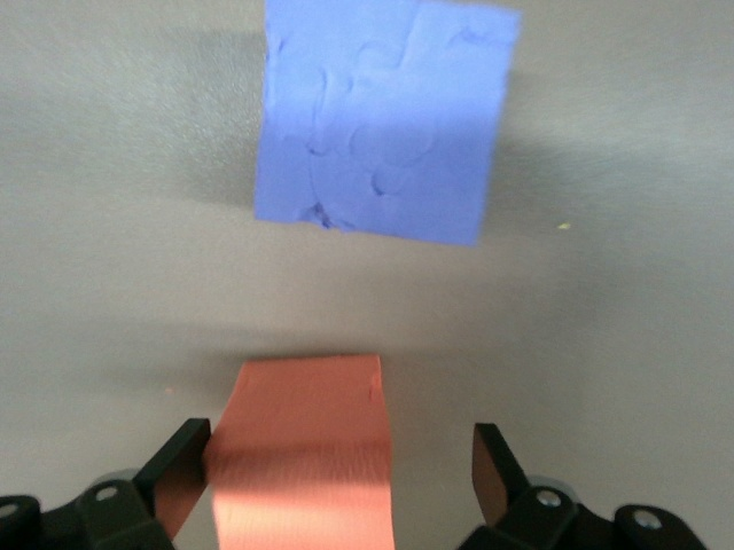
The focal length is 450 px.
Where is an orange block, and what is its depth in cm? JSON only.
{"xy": [296, 457], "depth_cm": 13.8}
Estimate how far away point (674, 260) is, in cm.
19.0
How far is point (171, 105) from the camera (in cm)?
16.4
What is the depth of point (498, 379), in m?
0.203
